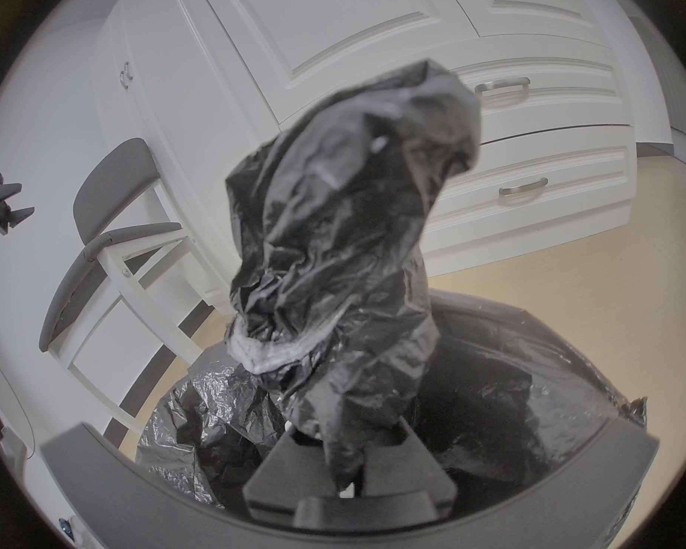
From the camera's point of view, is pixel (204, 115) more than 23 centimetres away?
yes
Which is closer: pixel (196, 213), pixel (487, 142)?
pixel (487, 142)
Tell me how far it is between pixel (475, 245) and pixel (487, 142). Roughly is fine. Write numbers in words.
twenty-one centimetres
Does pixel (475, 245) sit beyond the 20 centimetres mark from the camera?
yes
